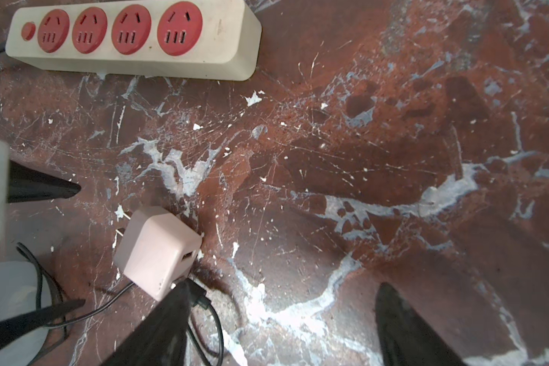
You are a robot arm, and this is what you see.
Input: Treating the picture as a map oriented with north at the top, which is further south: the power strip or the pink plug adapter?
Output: The pink plug adapter
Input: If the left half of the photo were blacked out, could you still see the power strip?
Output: No
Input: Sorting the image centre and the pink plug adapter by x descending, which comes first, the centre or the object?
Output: The centre
